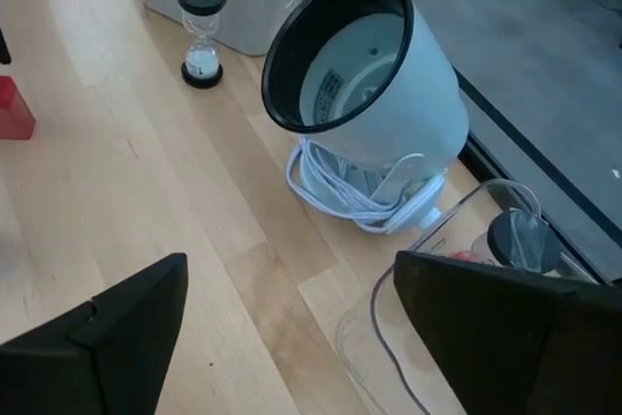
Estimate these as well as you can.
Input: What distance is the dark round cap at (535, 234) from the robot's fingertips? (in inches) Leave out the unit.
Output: 9.0
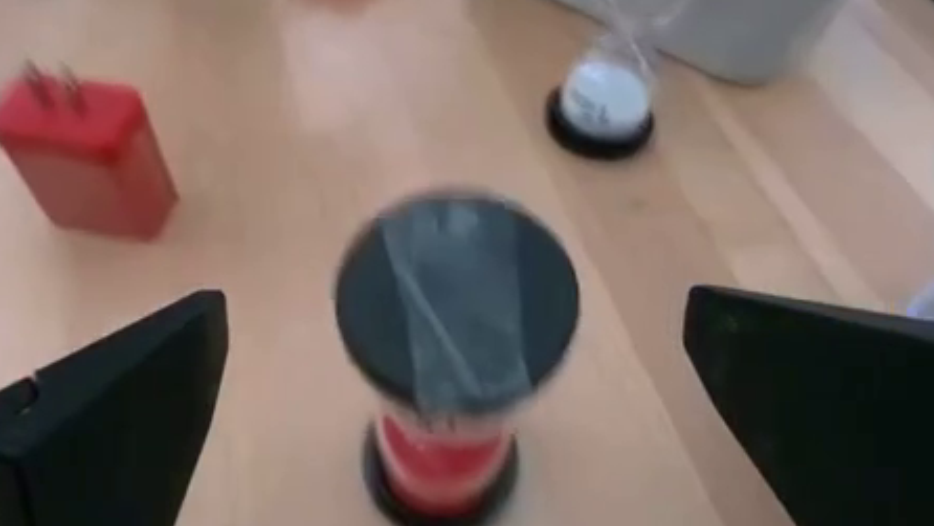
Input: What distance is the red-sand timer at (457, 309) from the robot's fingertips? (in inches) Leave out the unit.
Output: 0.7
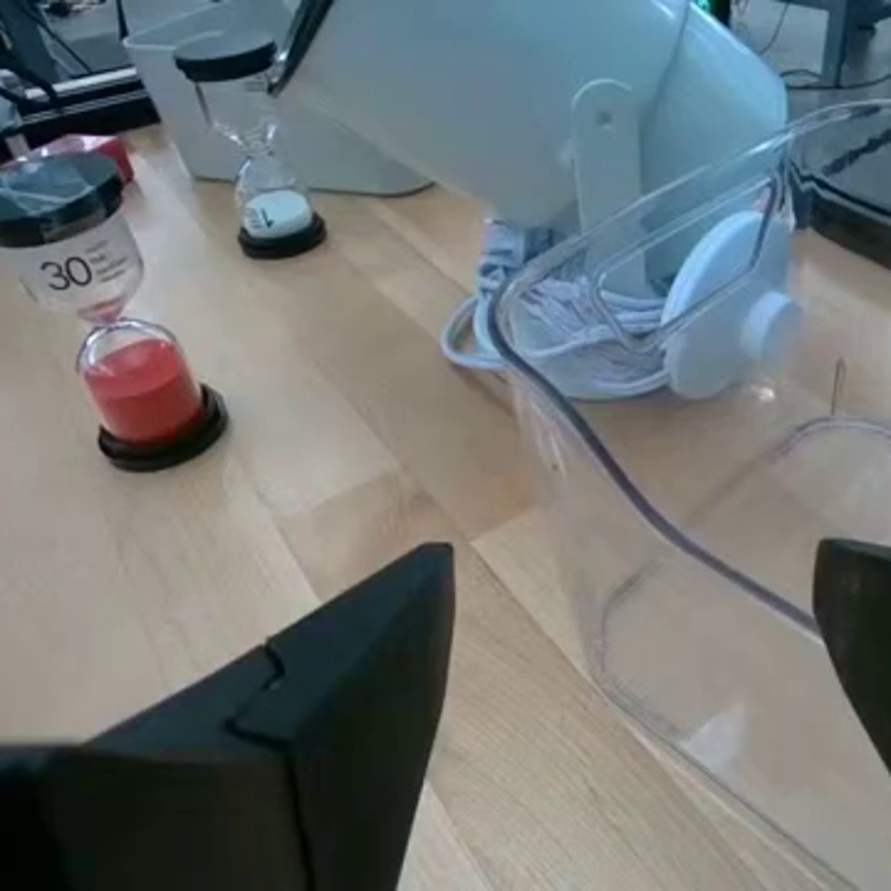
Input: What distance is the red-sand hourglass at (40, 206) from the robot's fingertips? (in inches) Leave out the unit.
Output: 8.9
